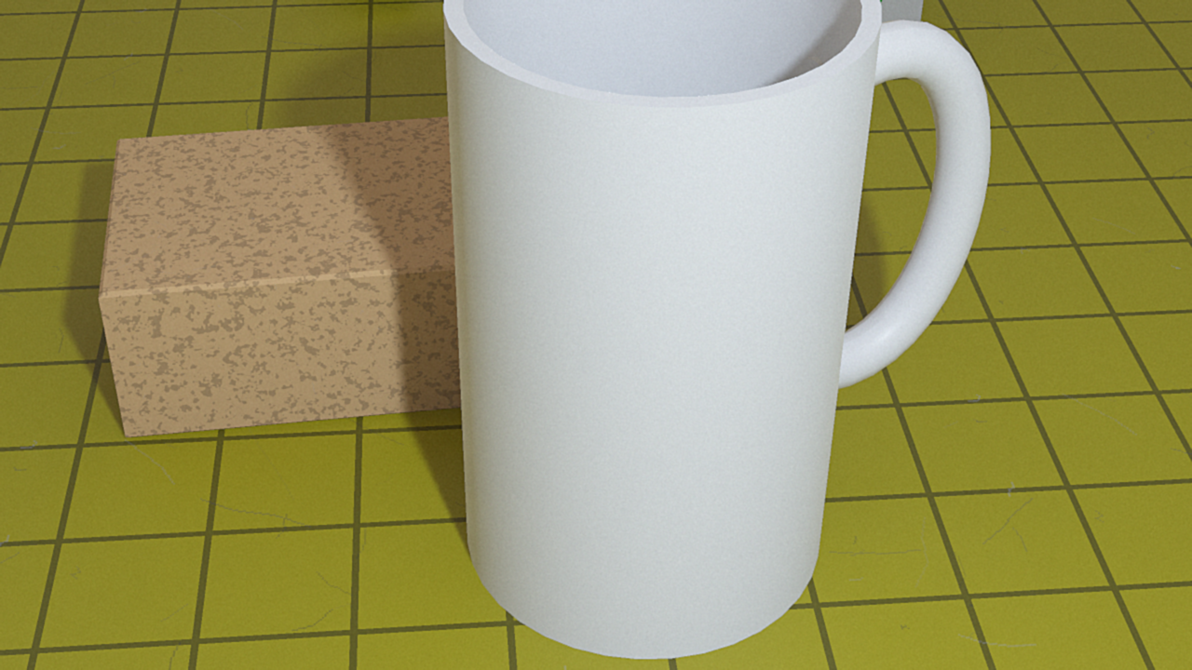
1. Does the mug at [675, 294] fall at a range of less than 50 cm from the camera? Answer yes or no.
Yes
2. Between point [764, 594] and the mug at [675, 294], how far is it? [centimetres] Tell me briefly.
About 7.3 cm.
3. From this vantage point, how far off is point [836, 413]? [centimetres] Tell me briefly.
Roughly 36.8 cm from the viewpoint.
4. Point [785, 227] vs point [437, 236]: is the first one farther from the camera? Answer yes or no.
No
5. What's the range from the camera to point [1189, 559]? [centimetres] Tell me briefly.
Looks like 33.4 cm.
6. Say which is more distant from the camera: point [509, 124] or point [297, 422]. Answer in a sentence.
I think point [297, 422].
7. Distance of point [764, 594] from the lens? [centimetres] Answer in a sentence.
Its depth is about 31.3 cm.
